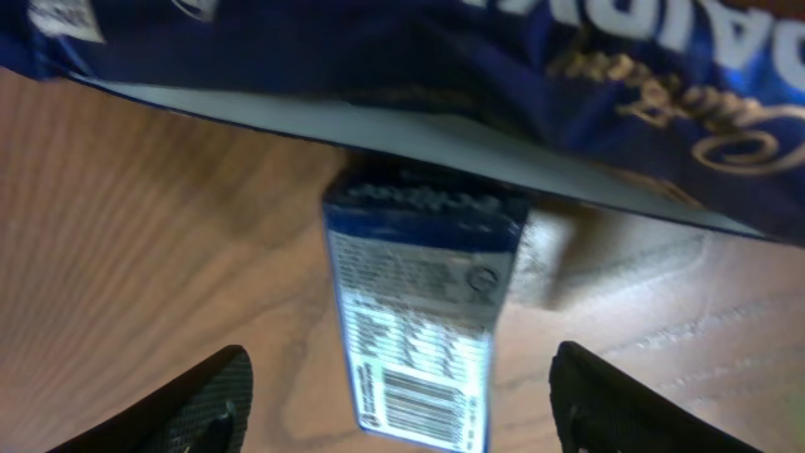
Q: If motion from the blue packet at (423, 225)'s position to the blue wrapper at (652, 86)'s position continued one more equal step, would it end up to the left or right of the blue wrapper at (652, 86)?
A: Right
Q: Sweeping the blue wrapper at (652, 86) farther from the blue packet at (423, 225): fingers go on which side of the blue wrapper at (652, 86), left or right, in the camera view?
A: Left
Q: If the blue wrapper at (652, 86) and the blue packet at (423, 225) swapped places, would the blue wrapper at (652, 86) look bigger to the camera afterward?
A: No
